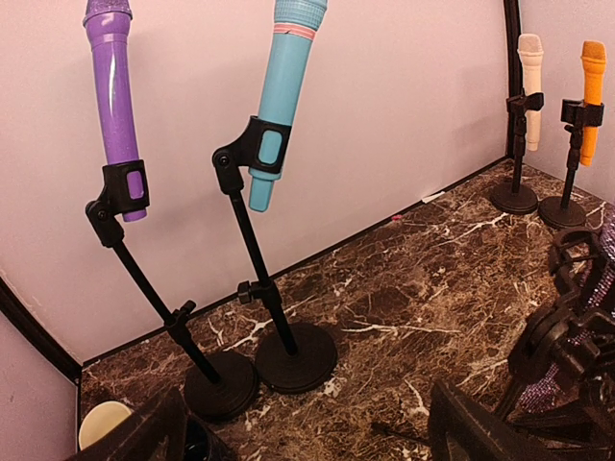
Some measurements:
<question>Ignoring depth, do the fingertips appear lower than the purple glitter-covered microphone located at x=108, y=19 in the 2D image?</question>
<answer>yes</answer>
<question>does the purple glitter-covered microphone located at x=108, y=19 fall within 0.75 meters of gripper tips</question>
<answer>yes</answer>
